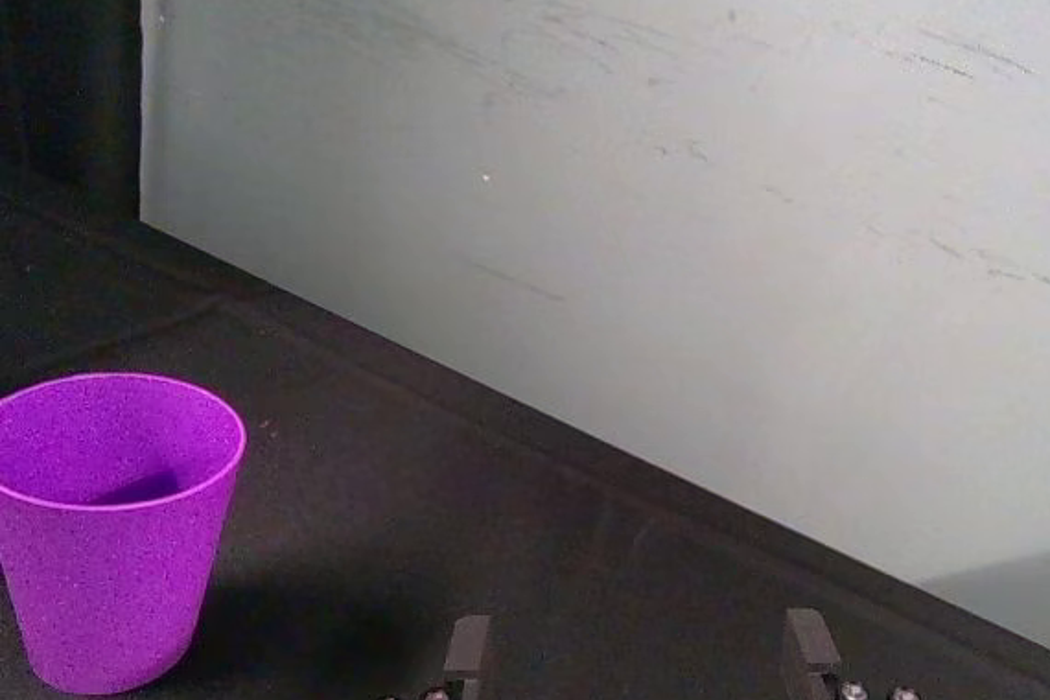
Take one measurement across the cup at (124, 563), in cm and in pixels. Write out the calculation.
Actual span ≈ 10.5 cm
Opposite edges: (124, 373), (124, 691)
Span in the image = 691 - 373 = 318 px
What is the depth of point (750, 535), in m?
0.40
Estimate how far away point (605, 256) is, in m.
0.71
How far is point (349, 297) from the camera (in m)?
0.83
